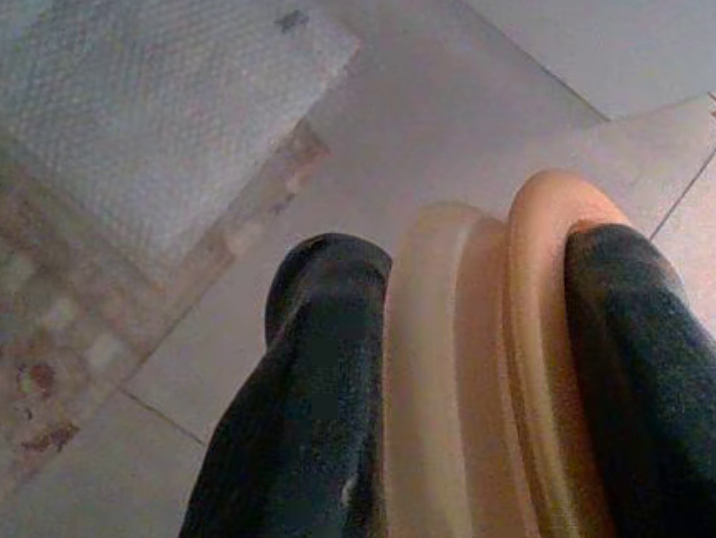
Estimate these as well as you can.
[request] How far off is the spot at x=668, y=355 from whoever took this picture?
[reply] about 62 millimeters
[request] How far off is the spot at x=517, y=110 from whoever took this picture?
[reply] about 647 millimeters
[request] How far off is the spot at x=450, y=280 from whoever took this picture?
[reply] about 78 millimeters
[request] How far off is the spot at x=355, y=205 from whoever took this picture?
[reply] about 647 millimeters
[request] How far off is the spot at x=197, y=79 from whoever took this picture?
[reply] about 625 millimeters
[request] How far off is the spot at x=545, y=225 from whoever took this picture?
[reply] about 88 millimeters
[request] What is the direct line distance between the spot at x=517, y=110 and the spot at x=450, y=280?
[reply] about 608 millimeters
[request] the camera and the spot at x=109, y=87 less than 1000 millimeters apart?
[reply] yes
